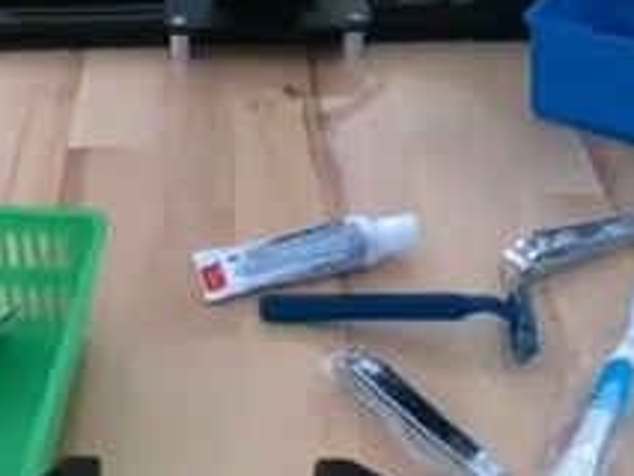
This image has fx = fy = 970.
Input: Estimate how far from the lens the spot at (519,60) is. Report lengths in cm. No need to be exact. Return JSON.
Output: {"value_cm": 63}
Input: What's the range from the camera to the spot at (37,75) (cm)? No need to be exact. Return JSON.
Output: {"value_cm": 59}
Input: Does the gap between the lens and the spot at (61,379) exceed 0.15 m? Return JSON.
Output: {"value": true}
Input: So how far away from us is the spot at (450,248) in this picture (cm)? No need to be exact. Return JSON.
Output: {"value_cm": 48}
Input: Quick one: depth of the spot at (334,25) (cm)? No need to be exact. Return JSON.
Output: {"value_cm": 61}
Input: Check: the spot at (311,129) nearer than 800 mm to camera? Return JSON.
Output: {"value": true}
